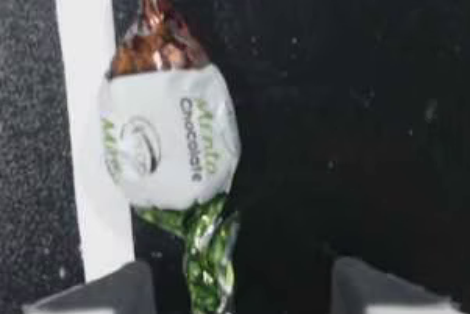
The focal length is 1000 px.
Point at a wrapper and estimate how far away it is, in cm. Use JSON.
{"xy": [169, 125], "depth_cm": 15.1}
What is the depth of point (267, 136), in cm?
16.2
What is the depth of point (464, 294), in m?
0.168
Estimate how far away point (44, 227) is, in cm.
16.6
